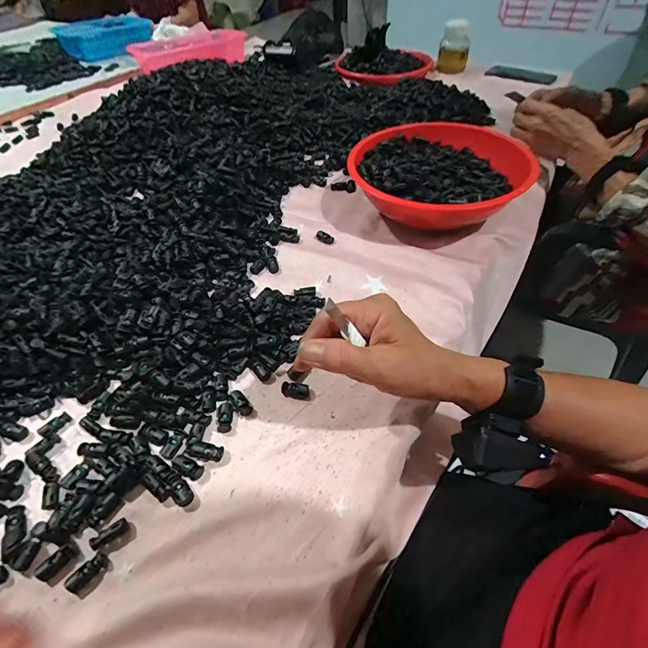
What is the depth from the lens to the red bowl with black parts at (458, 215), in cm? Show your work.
Edges: (347, 171), (540, 171)
True size parallel to the image plane ≈ 28.6 cm
Size in pixels = 540 - 347 = 193 px
Focal length ≈ 380 px
Depth = focal length * true size / size in pixels = 380 * 28.6 / 193 = 56.3 cm
